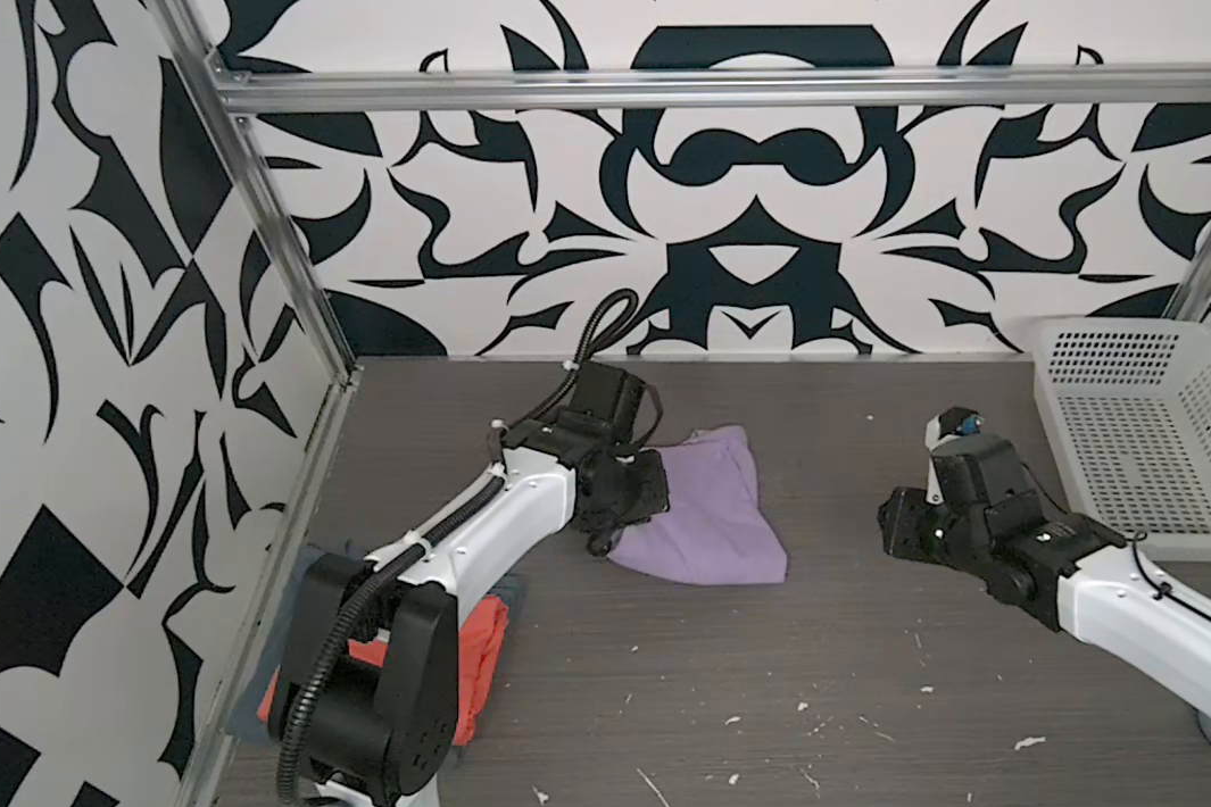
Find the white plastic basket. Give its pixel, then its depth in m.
(1164, 443), 1.139 m
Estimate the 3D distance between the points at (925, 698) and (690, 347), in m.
0.603
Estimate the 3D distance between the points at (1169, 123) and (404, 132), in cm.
89.8
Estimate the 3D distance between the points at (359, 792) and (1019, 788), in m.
0.643
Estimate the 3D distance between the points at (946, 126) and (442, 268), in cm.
67.1
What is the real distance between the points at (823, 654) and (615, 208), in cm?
60.9
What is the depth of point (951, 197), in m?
1.094
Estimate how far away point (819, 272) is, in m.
1.176
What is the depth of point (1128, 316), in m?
1.223
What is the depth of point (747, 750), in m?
0.882
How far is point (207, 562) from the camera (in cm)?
96.3
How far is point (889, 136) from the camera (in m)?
1.024
